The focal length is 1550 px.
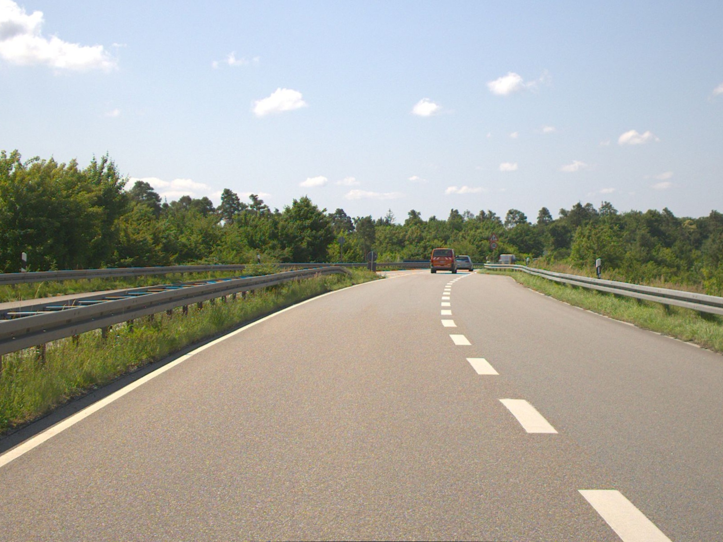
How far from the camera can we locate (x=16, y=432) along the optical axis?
41.3ft

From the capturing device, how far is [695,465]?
1116cm

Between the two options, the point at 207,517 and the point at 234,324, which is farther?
the point at 234,324

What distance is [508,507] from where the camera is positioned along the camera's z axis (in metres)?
9.36

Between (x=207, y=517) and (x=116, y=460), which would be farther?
(x=116, y=460)

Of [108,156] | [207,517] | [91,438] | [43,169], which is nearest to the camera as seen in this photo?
[207,517]

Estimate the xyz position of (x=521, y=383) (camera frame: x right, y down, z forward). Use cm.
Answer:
(186, 130, 1800)

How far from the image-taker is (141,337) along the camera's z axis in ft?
71.5

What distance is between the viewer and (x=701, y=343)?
2612 cm

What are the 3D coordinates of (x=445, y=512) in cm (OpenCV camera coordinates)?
(49, 140, 903)

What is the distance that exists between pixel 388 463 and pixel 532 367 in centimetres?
939

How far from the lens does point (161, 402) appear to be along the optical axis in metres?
15.3

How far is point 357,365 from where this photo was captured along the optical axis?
20.5 meters

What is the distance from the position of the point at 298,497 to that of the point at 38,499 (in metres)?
1.58

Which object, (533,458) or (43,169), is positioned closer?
(533,458)

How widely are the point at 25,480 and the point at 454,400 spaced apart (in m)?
6.46

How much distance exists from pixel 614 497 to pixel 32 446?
15.2 feet

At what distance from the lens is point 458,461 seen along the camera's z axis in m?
11.3

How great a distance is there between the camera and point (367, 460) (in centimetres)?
1127

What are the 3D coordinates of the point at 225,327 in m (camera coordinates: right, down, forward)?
(-2.38, 0.98, 27.12)

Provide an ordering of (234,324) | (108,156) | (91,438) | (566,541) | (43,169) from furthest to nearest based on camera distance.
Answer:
1. (108,156)
2. (43,169)
3. (234,324)
4. (91,438)
5. (566,541)

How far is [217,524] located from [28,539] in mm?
1029

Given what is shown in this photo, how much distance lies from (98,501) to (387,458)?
278 cm
